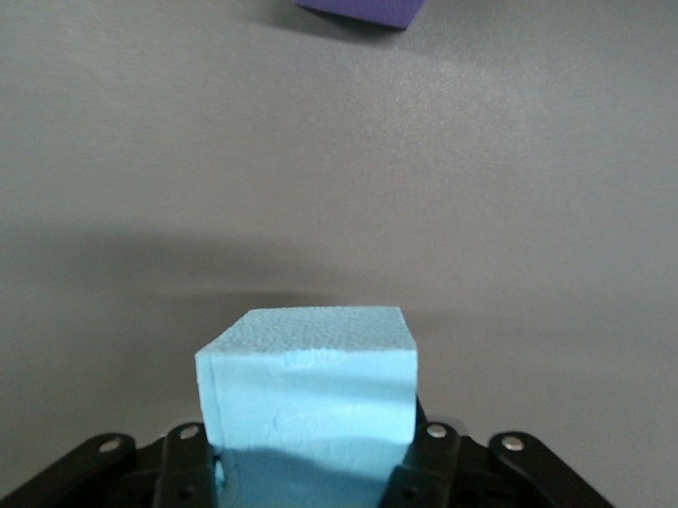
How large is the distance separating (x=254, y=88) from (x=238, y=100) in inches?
0.41

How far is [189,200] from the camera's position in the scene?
0.735 feet

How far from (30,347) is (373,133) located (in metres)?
0.230

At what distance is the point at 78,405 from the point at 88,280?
0.078m

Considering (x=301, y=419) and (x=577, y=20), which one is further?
(x=577, y=20)

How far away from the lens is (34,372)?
0.236 metres

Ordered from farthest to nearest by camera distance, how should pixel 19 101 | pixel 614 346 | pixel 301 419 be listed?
pixel 614 346 > pixel 19 101 > pixel 301 419

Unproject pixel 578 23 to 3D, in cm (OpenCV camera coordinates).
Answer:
(12.9, -12.7, 22.1)

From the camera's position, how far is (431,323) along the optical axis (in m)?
0.248

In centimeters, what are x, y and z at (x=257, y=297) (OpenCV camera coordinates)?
(-4.8, 2.4, 23.7)

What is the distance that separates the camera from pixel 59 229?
0.222 m

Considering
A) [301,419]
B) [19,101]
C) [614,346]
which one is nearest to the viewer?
[301,419]

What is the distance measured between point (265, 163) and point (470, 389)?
0.610 feet

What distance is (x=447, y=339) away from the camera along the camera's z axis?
250 mm

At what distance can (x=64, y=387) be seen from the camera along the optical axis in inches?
9.40

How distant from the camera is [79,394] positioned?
0.240 m

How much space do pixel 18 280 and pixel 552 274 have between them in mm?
308

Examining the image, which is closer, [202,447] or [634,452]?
[202,447]

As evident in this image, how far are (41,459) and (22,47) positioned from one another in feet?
0.766

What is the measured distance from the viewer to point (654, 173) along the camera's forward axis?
240 millimetres

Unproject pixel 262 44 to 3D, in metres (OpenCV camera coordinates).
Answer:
(-0.041, -0.110, 0.212)

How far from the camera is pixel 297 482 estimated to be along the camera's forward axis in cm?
10.6

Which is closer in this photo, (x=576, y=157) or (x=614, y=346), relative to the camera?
(x=576, y=157)
